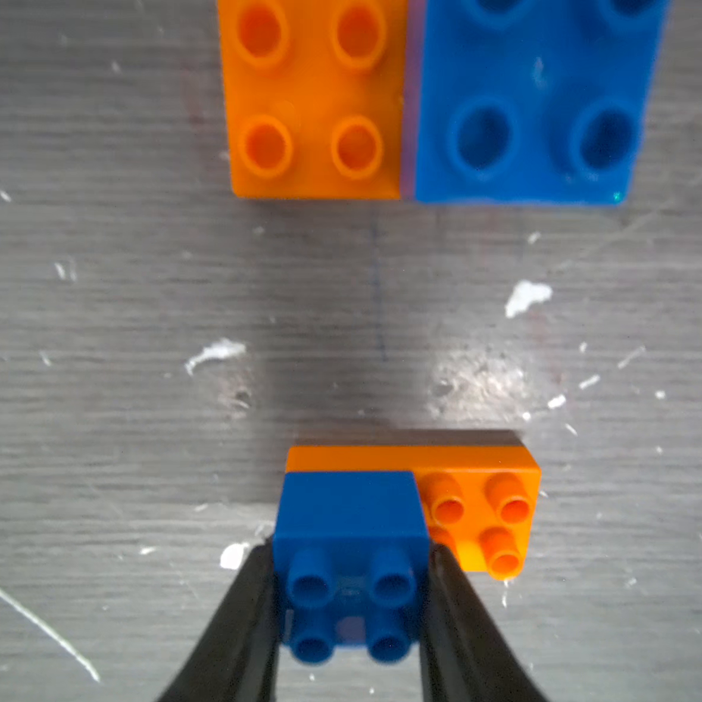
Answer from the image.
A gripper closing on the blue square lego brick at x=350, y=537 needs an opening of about 2.9 centimeters.
